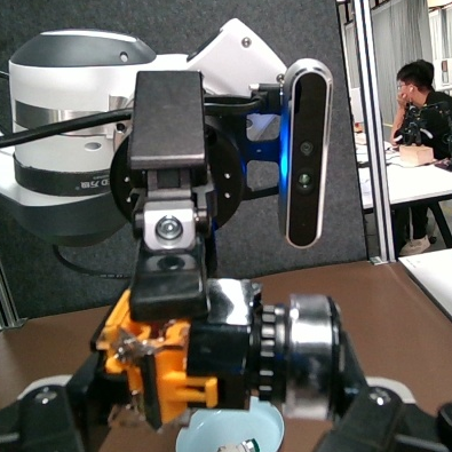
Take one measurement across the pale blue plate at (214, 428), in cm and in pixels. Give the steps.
True size ≈ 17.7 cm
Opposite edges: (182, 429), (283, 429)
Size in pixels = 283 − 182 = 101 px
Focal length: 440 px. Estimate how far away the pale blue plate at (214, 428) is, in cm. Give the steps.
Distance from the camera = focal length × true size / size in pixels = 440 × 17.7 / 101 = 77.1 cm
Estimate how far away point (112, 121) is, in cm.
23.2
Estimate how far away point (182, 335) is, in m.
0.117
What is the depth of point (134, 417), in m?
0.129
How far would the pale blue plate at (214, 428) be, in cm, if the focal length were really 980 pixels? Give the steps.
Distance from the camera = focal length × true size / size in pixels = 980 × 17.7 / 101 = 171.7 cm
